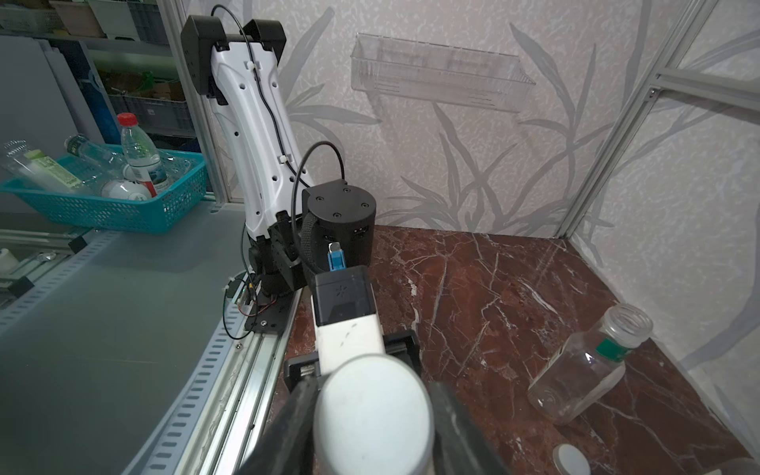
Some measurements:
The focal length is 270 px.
> To tow the white cap at (373, 413) over to the squarer bottle at (584, 368), which way should the robot drag it, right or left?
right
> Which side of the squarer bottle at (584, 368), right or left from the camera's view, can a gripper come in from sideways with no risk of bumping the white cap at (373, 413)?
right
> A list sorted from nearest to farthest from the camera puts the squarer bottle at (584, 368) before the white cap at (373, 413). Is that order wrong or correct?
wrong
